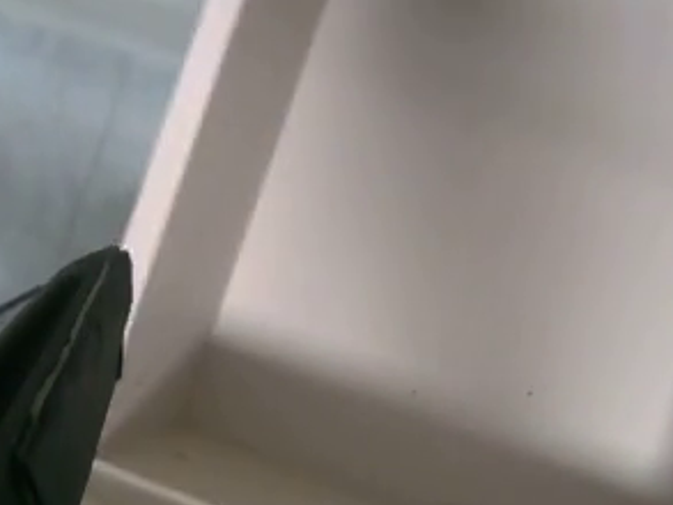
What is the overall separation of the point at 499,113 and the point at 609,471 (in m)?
0.236

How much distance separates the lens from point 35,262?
93.8 cm

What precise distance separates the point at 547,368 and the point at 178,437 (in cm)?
23.4

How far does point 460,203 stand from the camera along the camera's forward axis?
485 millimetres

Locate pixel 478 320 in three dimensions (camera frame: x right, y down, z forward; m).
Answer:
(0.091, 0.044, 0.479)

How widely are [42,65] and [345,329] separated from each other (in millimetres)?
639

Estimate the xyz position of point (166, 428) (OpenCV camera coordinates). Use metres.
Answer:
(-0.106, 0.110, 0.470)

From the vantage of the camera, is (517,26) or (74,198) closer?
(517,26)

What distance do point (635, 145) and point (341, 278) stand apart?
20.3 centimetres

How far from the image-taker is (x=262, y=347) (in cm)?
50.1

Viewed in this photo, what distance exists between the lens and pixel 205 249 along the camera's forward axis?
17.49 inches

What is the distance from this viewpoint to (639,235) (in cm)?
46.4

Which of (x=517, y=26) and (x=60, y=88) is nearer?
(x=517, y=26)

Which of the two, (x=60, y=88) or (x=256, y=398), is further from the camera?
(x=60, y=88)

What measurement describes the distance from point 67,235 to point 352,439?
569mm

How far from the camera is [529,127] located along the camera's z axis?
480 mm

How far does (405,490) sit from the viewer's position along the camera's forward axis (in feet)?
1.572

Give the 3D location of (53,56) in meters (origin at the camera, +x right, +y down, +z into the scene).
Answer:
(-0.341, -0.237, 0.940)

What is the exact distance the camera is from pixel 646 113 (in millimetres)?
467

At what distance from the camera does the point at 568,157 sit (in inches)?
18.68

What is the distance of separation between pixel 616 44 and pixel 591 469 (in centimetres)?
26.7
